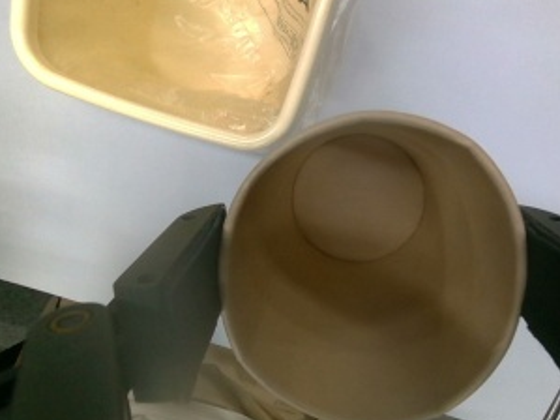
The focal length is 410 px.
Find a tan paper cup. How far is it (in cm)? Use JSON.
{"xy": [375, 246], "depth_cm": 16.4}
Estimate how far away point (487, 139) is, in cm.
35.8
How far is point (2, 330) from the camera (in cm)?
128.3
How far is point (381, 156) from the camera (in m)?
0.15
